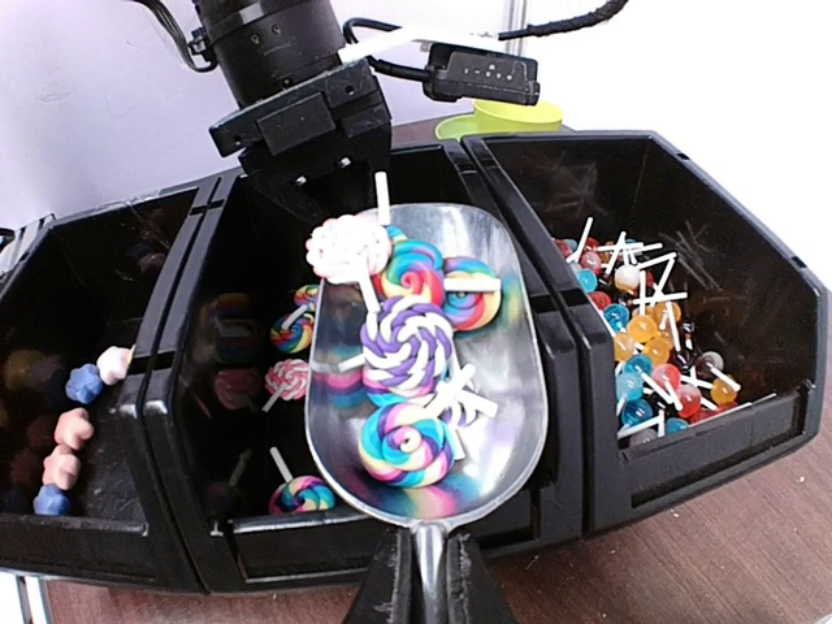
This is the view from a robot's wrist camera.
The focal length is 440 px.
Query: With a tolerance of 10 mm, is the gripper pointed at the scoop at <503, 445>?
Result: no
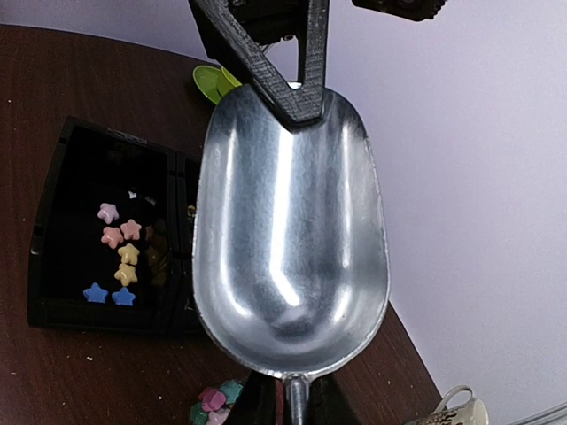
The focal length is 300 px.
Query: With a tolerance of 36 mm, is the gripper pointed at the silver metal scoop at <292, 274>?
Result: yes
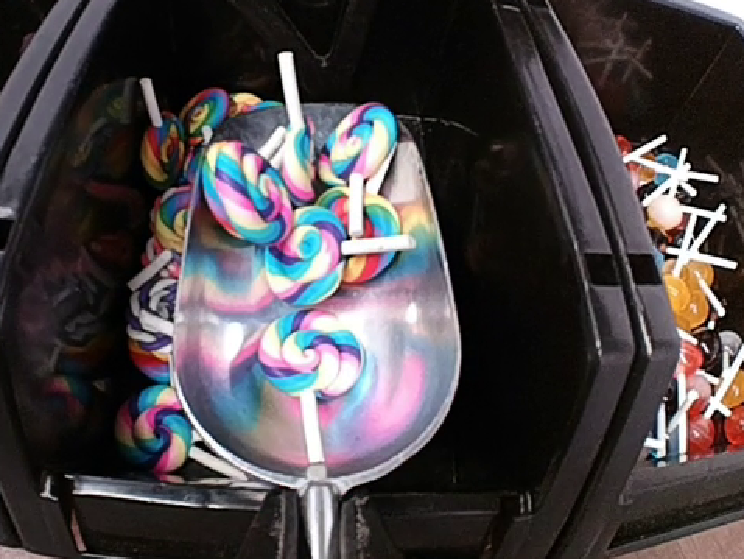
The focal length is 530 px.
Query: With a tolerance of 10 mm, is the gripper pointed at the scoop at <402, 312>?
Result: no
